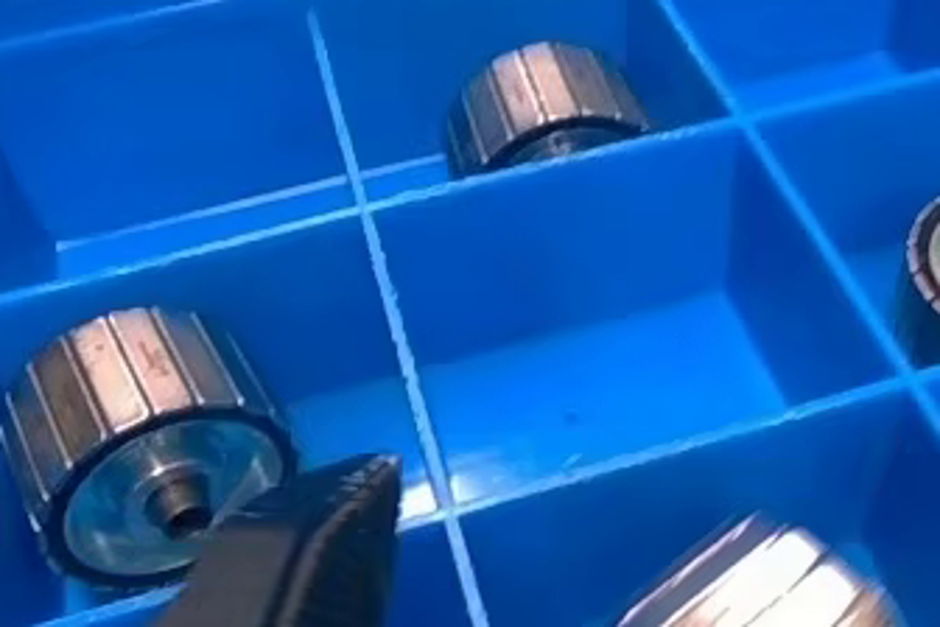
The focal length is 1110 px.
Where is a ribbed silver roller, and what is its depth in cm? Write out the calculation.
Position in the image: (138, 432)
Endpoints: (25, 508), (254, 379)
Size in the image = sqrt((254 - 25)^2 + (508 - 379)^2) = 263 px
Actual size: about 3.0 cm
Distance from the camera = focal length * actual size / size in the image = 1110 * 3.0 / 263 = 12.7 cm
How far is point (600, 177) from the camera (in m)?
0.156
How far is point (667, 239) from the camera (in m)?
0.169
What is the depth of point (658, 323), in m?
0.179
